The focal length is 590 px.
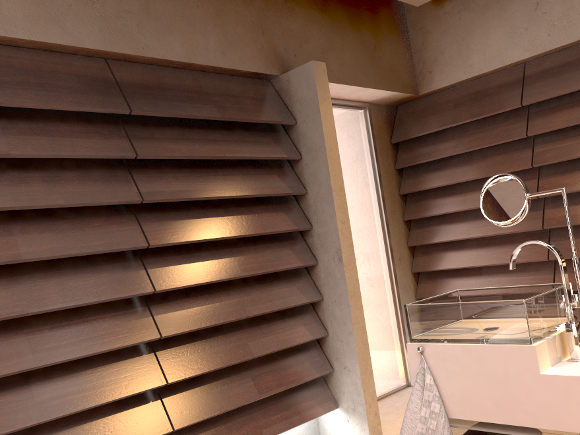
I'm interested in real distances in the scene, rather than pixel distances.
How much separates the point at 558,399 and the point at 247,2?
244 cm

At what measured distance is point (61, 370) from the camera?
7.15 feet

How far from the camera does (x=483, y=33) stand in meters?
3.78

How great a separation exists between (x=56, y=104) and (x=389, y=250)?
2.52 m

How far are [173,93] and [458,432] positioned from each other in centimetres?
185

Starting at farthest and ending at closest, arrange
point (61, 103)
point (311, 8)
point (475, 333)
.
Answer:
point (311, 8) > point (61, 103) > point (475, 333)

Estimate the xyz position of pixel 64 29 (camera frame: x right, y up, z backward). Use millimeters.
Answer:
(-919, 767, -2378)

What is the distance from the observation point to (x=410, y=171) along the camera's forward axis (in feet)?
14.0

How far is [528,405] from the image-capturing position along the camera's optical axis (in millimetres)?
1626

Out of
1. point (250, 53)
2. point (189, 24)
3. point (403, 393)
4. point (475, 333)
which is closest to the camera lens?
point (475, 333)

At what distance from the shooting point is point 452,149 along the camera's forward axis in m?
3.92

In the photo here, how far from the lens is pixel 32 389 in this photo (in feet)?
6.81

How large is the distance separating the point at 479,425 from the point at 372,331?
2.10m

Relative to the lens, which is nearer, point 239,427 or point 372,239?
point 239,427

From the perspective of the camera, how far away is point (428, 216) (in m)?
4.09

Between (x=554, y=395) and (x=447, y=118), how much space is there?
8.74 feet

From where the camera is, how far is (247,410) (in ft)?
8.95

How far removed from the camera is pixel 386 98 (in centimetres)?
410

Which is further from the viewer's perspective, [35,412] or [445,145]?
[445,145]

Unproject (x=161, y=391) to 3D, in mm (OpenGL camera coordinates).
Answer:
(-539, -731, -2448)

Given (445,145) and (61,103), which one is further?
(445,145)

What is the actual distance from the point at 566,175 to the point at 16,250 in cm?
296

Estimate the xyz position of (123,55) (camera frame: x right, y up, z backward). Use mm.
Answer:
(-735, 716, -2573)
